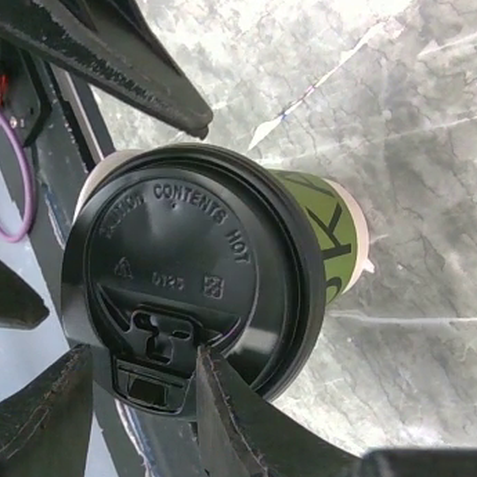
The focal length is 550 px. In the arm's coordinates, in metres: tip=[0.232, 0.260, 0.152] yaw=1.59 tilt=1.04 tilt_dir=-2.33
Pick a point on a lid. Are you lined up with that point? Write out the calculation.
Lid: pixel (194, 273)
Going straight down, the gripper lands at: (208, 339)
Offset right in the picture ≈ -0.005 m
Offset up in the picture ≈ 0.020 m
Picture right, in the arm's axes = (cos(yaw), sin(yaw)) = (cos(1.59), sin(1.59)) = (-0.019, 1.000)
Picture up, in the arm's axes = (-sin(yaw), cos(yaw)) = (-1.000, -0.019)
Move = offset right × picture right + offset up × picture up = -0.005 × (-0.019, 1.000) + 0.020 × (-1.000, -0.019) = (-0.020, -0.005) m
Target = tip + move = (0.232, 0.260) + (-0.020, -0.005) = (0.212, 0.255) m
Length of the move = √((-0.020)² + (-0.005)²) = 0.021 m
Lined up (within 0.02 m)? 0.021 ≥ 0.02, so no
